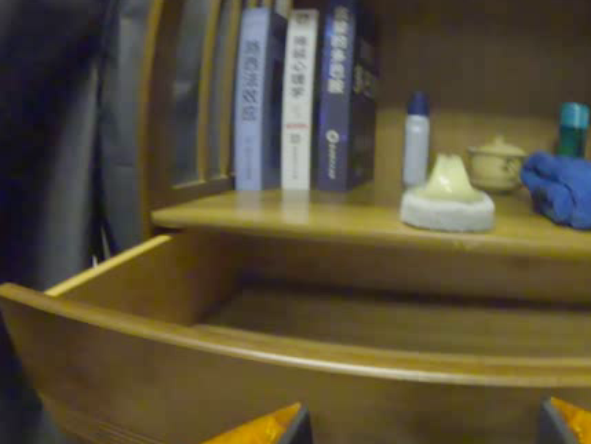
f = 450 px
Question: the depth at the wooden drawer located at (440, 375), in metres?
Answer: about 0.15 m

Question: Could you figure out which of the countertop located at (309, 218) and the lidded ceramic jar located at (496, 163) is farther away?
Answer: the lidded ceramic jar

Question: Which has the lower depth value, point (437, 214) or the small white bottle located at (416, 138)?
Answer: point (437, 214)

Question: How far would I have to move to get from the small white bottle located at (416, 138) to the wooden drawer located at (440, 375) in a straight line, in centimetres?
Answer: about 45 cm

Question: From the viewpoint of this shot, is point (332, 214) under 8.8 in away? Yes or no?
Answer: no

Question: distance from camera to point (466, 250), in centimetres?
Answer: about 31 cm

